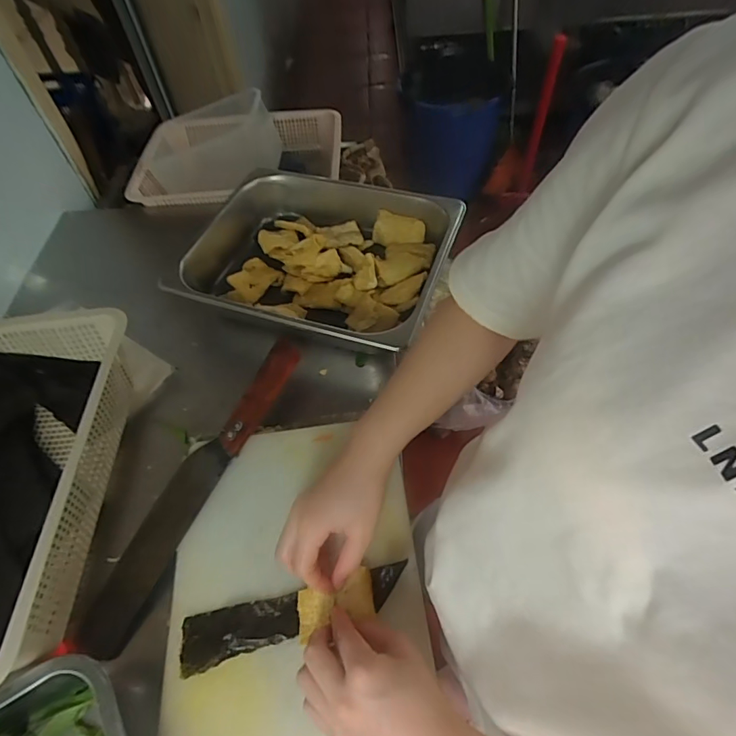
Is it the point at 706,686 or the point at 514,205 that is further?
the point at 514,205

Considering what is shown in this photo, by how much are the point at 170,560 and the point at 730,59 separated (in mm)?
497

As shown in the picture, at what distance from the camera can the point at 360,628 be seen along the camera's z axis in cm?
36.4

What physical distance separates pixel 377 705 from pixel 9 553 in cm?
35.7

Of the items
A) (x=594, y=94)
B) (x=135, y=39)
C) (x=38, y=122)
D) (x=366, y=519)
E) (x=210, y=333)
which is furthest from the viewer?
(x=594, y=94)

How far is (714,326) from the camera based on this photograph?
0.565 feet

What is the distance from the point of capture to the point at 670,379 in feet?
0.598

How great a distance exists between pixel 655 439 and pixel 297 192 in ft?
2.048

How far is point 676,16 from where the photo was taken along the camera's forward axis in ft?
5.325

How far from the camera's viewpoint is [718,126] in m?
0.175

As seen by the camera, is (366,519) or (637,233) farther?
(366,519)

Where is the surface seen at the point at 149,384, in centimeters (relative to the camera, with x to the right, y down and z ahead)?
(-25.3, 1.9, 54.5)

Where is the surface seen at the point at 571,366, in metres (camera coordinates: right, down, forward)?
(0.092, -0.001, 0.212)

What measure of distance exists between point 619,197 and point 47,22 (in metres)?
2.754

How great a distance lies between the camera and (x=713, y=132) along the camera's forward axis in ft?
0.578

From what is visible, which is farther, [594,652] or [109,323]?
[109,323]

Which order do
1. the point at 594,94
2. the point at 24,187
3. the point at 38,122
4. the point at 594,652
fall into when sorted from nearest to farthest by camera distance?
the point at 594,652 → the point at 38,122 → the point at 24,187 → the point at 594,94

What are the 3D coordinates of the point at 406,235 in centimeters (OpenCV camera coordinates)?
(5.3, -18.5, 65.4)

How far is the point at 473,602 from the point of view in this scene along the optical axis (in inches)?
13.08

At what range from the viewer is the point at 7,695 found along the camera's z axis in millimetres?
336

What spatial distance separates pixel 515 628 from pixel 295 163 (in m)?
0.840

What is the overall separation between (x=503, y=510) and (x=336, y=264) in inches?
17.35

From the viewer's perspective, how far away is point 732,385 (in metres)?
0.169
